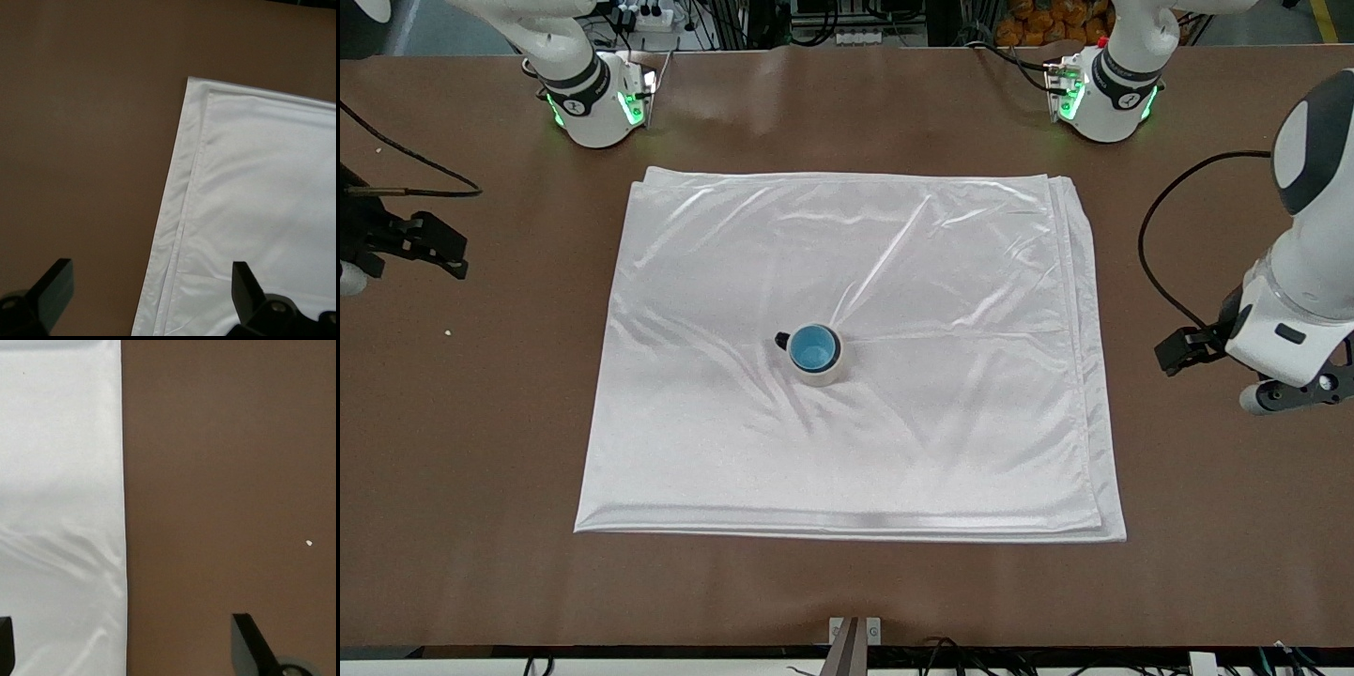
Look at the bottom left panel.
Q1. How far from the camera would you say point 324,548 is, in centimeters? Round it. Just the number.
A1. 63

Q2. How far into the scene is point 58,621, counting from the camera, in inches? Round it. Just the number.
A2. 24

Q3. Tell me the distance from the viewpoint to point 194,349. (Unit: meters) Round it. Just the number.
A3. 0.56

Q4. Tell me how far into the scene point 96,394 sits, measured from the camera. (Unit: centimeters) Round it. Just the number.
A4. 55

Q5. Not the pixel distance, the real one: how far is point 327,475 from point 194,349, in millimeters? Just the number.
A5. 291

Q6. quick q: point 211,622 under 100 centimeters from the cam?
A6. yep

